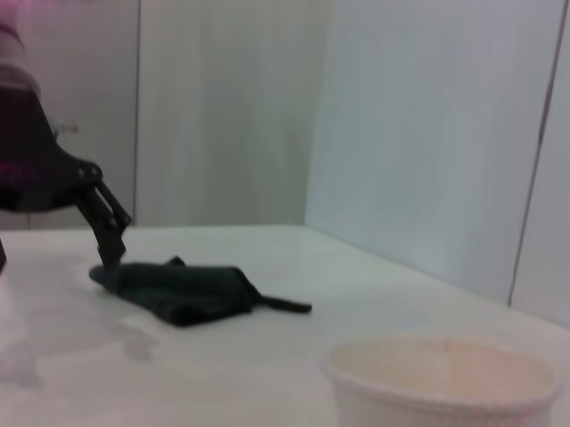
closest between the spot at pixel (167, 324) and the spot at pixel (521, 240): the spot at pixel (167, 324)
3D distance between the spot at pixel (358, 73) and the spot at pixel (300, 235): 9.8 inches
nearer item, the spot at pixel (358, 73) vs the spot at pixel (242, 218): the spot at pixel (358, 73)
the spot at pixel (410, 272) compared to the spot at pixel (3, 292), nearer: the spot at pixel (3, 292)
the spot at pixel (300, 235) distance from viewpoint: 31.8 inches
